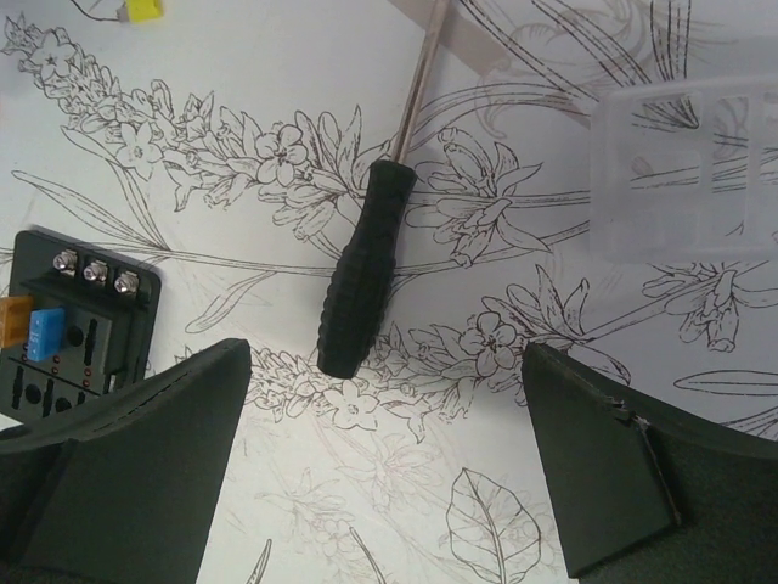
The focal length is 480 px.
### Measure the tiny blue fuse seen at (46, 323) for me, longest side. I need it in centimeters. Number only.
1.9

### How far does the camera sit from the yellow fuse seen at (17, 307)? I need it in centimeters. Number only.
18.0

